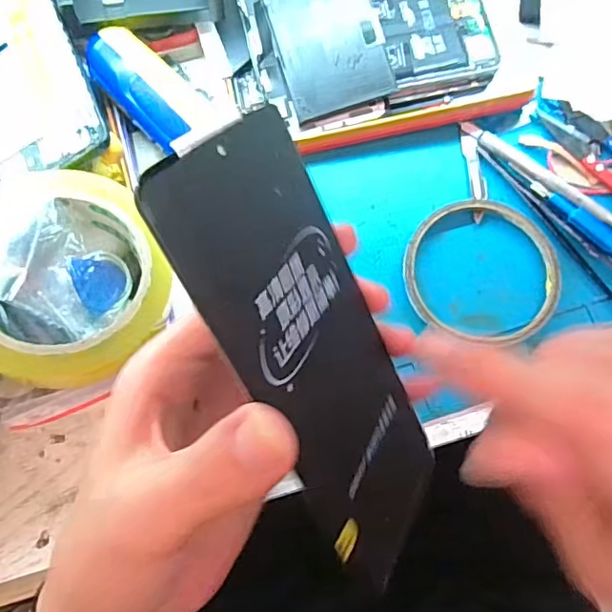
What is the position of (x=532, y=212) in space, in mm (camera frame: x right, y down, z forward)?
(131, -54, 315)

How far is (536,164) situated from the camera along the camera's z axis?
12.76 inches

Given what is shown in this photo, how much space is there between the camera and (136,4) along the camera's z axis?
0.301 m

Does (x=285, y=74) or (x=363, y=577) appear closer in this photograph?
(x=285, y=74)

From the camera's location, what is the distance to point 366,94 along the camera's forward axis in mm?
316

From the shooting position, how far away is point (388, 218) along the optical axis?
0.319m

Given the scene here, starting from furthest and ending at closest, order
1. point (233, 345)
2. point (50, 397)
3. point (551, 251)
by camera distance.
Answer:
1. point (551, 251)
2. point (50, 397)
3. point (233, 345)

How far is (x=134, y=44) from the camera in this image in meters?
0.305

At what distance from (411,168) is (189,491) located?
0.795 ft

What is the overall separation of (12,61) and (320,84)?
0.170 metres

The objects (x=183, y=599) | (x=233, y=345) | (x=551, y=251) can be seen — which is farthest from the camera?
(x=551, y=251)

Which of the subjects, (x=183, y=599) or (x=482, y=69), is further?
(x=482, y=69)

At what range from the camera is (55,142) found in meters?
0.280

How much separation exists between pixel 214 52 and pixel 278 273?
22.6cm

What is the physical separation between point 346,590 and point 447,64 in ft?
1.132

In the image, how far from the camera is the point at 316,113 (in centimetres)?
31.6

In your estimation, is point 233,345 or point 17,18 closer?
point 233,345

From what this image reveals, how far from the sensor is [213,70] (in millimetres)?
332

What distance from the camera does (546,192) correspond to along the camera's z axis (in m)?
0.317

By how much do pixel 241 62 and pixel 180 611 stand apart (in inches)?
11.26

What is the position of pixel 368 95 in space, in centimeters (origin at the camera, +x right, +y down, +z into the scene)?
(3.6, -12.2, 31.6)

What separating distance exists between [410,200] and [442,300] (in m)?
0.063

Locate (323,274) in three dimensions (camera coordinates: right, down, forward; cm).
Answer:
(0.6, -1.0, 17.9)
